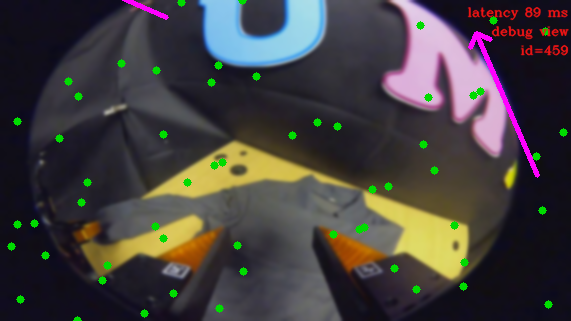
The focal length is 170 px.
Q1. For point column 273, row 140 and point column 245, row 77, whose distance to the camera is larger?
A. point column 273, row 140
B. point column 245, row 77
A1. A

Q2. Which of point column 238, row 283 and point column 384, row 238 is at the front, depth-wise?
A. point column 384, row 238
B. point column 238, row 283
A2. B

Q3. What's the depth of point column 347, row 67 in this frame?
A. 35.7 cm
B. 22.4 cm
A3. B

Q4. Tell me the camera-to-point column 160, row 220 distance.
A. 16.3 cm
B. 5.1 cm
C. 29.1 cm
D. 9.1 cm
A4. C

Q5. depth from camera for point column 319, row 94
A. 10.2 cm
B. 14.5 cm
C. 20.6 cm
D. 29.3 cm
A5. D

